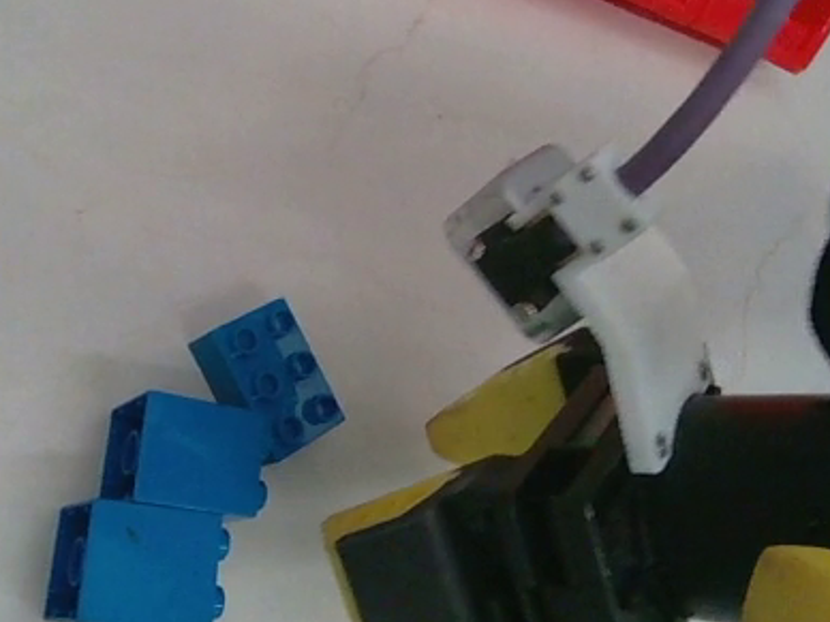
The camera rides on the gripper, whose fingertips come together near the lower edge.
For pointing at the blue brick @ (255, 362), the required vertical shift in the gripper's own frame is down.
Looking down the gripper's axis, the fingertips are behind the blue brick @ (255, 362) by 168 mm.
